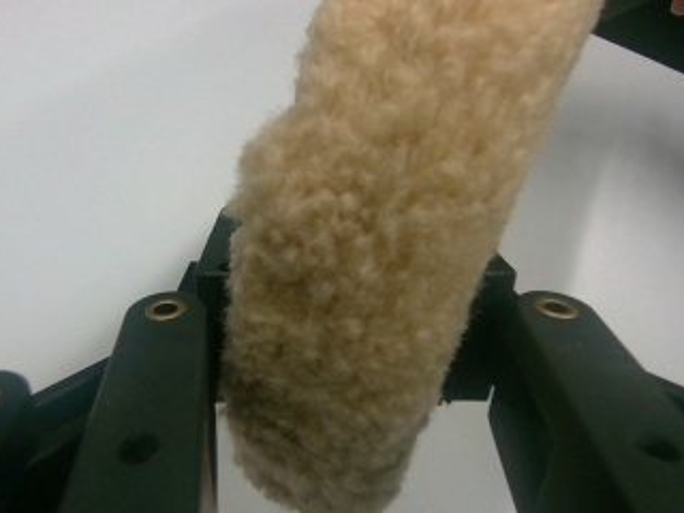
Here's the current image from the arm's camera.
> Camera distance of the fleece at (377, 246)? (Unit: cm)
Maybe 7 cm.
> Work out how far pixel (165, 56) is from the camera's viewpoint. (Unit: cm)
It's 28 cm away.
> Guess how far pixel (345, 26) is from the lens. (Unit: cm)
I'd estimate 7 cm.
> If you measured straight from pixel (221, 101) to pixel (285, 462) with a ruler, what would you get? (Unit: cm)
Roughly 23 cm.
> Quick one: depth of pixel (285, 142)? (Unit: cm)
About 7 cm from the camera.
